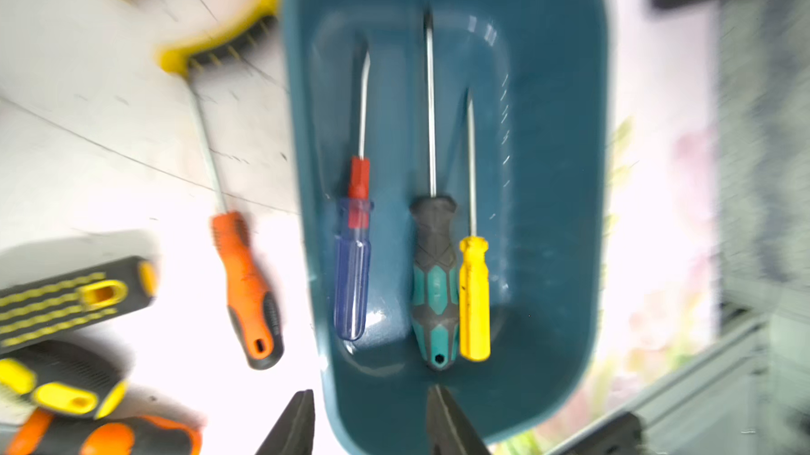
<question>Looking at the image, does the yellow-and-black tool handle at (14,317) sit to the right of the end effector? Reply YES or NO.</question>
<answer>NO</answer>
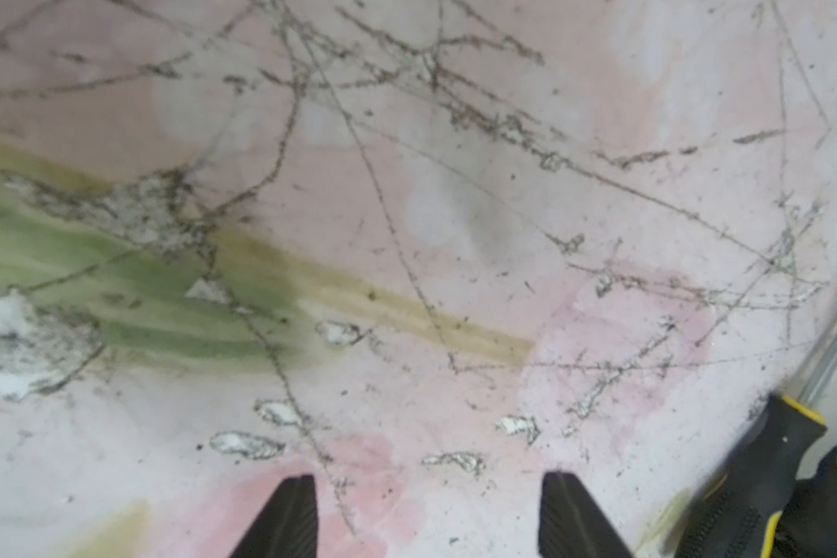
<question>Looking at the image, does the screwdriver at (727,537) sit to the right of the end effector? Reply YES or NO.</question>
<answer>YES</answer>
